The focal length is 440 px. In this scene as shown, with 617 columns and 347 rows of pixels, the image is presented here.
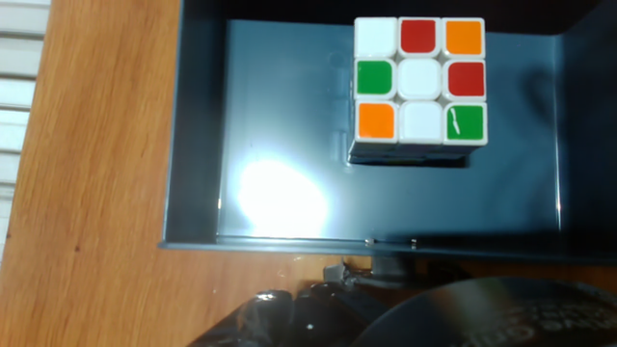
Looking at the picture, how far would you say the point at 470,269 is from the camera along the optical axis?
236mm

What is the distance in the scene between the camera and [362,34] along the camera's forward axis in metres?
0.200

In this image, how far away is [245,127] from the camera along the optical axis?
25.1 cm

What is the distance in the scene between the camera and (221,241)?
0.790 feet

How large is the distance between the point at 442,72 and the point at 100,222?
199mm

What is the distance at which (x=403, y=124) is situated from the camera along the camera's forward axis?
0.196m

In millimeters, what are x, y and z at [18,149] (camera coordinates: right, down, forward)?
(-174, -16, 258)

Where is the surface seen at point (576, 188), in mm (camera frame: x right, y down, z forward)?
(141, 6, 236)

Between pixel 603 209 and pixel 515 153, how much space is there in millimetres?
51

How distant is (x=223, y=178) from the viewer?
247mm

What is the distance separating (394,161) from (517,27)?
107 mm

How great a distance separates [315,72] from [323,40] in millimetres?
20

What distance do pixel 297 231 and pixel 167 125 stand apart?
9.8 cm

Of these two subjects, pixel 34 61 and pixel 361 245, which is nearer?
pixel 361 245

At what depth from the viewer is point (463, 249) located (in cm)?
24.0

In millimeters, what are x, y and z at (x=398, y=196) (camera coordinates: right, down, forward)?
(47, 11, 244)

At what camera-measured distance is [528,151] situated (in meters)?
0.246

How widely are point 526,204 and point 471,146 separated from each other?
0.233 feet

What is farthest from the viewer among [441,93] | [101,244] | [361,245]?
[101,244]

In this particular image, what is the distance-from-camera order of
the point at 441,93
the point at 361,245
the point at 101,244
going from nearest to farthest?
the point at 441,93
the point at 361,245
the point at 101,244

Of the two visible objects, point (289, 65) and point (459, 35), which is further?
point (289, 65)

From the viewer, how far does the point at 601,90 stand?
22.2cm

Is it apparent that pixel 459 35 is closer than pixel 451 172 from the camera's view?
Yes
